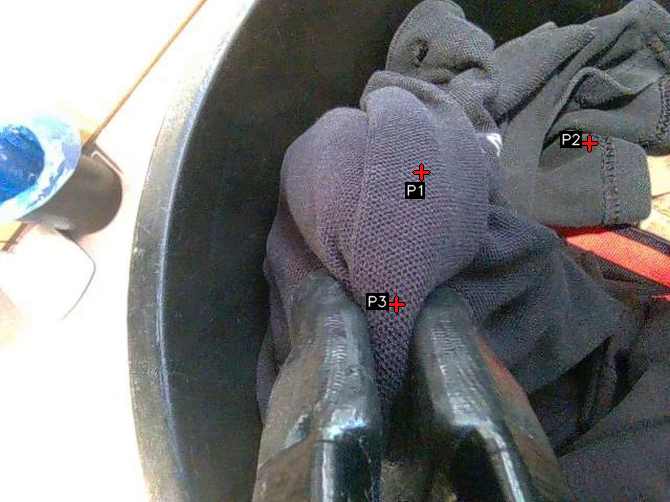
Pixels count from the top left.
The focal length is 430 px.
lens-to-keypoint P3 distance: 7.3 cm
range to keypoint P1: 8.5 cm
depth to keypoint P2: 20.6 cm
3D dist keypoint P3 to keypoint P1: 2.9 cm
